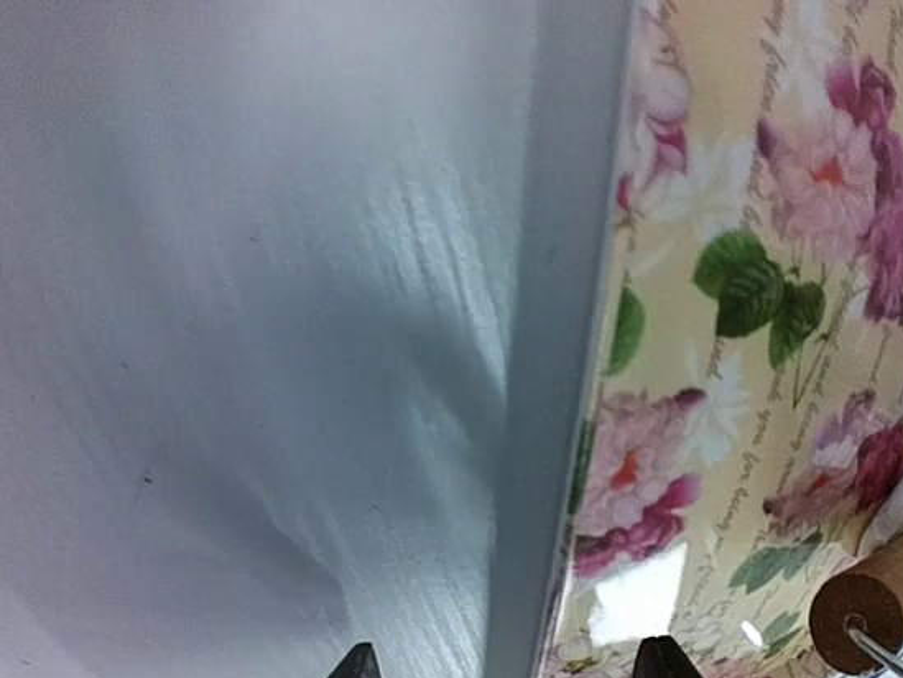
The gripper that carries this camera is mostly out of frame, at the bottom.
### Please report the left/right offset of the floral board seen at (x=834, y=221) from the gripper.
right by 2.5 in

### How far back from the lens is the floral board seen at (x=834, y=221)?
approximately 3.8 in

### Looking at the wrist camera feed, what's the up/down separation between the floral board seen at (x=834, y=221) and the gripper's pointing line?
up by 3.0 in

